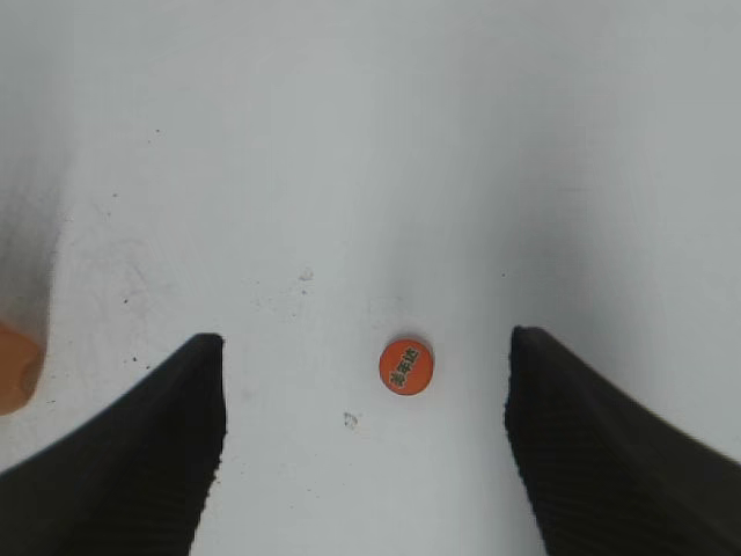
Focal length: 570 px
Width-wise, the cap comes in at 1 inch.
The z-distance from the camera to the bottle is 13 inches.
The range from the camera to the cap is 12 inches.
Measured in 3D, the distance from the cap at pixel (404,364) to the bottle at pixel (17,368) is 9 inches.
